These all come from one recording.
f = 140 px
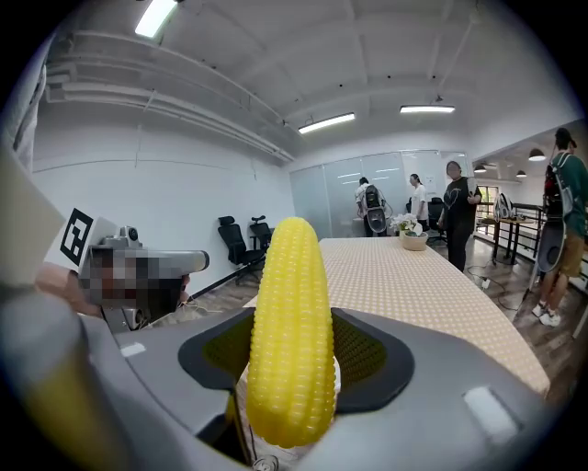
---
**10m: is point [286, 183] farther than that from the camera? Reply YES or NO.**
NO

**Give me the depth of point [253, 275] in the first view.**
Estimated at 2.53m.

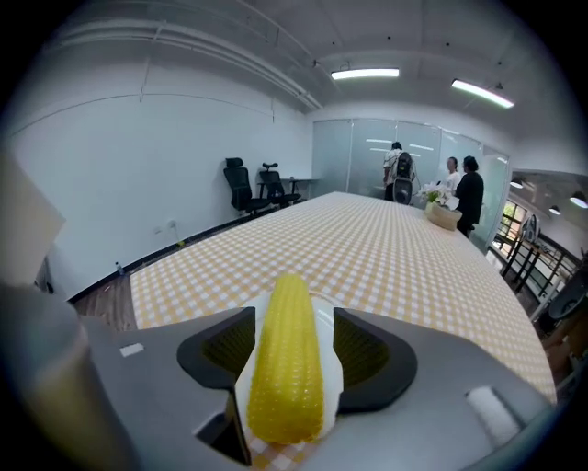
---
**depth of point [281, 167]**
Its depth is about 3.02m.

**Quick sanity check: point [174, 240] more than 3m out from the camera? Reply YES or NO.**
NO

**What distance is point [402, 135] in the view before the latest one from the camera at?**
I'd say 2.63m.

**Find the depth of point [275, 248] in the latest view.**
Estimated at 0.29m.

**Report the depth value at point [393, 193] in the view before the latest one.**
Its depth is about 3.10m.

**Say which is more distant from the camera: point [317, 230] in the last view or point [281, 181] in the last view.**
Point [281, 181] in the last view is the more distant one.

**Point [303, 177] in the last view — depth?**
The camera is 3.76m from point [303, 177] in the last view.

